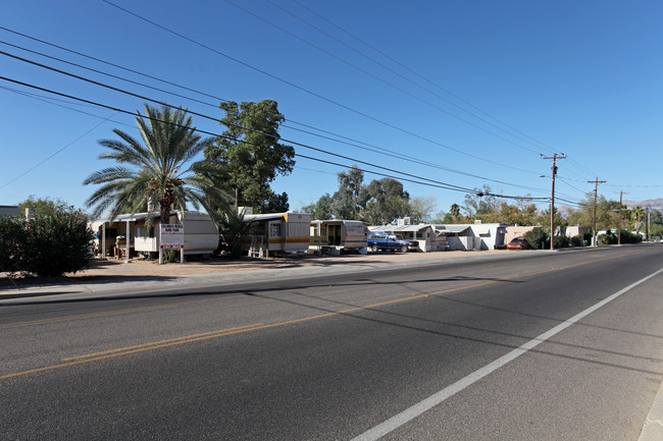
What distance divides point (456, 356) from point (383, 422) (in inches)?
98.8

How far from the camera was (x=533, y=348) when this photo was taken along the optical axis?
6.68 meters

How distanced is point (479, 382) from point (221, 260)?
23691 mm

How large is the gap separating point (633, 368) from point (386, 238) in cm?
3687

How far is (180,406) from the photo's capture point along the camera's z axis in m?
4.26

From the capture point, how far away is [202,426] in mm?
3857

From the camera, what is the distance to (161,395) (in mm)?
4547

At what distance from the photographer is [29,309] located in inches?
403

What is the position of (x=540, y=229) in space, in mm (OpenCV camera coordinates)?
(25797, 1135, 52406)

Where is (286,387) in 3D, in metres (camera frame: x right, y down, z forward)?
(-0.52, 1.90, 4.81)

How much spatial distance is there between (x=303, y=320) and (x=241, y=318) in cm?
130

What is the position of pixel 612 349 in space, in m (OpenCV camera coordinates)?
(4.48, 2.07, 6.76)

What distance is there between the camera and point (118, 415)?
407cm

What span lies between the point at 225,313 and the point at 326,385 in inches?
193

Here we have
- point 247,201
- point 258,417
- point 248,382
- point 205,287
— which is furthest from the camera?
point 247,201

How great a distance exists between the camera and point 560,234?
6150 cm

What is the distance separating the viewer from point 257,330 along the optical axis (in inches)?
298

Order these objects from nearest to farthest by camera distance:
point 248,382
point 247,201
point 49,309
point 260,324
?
point 248,382 < point 260,324 < point 49,309 < point 247,201

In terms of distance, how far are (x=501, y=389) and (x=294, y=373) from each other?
8.10 ft

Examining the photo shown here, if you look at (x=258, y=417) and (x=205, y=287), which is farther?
(x=205, y=287)

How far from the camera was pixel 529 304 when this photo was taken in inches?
423

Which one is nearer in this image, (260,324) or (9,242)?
(260,324)

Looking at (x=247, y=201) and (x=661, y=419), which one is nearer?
(x=661, y=419)
